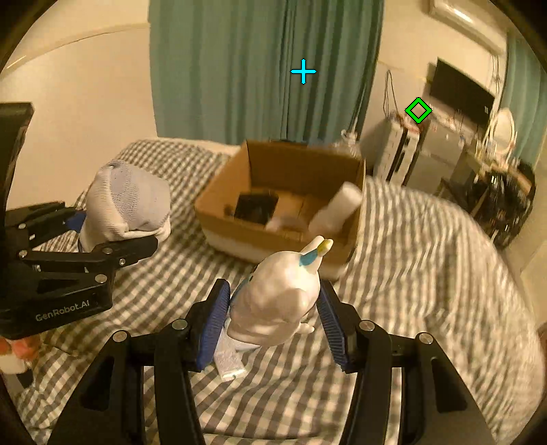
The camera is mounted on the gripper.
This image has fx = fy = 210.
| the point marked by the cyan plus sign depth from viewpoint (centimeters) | 170.9 |
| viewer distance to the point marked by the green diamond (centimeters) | 139.0 |
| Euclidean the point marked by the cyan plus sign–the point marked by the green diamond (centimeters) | 121.0 |
